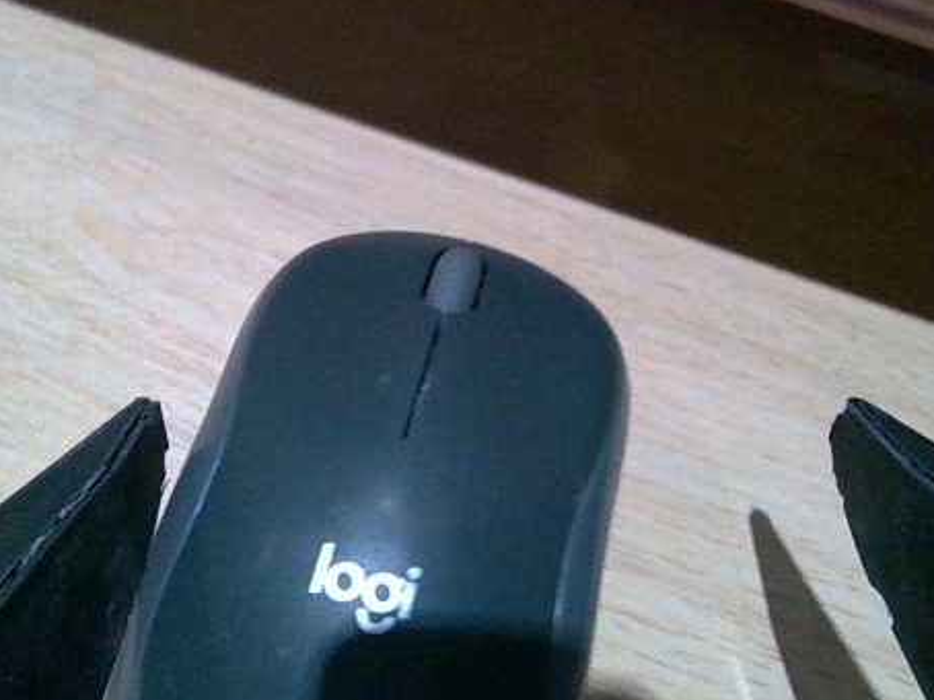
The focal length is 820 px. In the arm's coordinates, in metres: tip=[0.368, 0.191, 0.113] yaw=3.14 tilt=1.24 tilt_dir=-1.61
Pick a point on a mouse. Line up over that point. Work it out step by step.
Mouse: at (379, 542)
Where the gripper would land: (487, 434)
Gap right in the image ≈ -0.012 m
Gap up in the image ≈ -0.014 m
Image right, in the arm's axes = (cos(yaw), sin(yaw)) = (cos(3.14), sin(3.14)) = (-1.000, 0.002)
Image up, in the arm's axes = (-sin(yaw), cos(yaw)) = (-0.002, -1.000)
Move = gap right × image right + gap up × image up = -0.012 × (-1.000, 0.002) + (-0.014) × (-0.002, -1.000) = (0.012, 0.014) m
New position = tip + move = (0.368, 0.191) + (0.012, 0.014) = (0.380, 0.205) m
Length of the move = √(0.012² + 0.014²) = 0.018 m
Lined up before the move (within 0.02 m)? 0.018 < 0.02, so yes
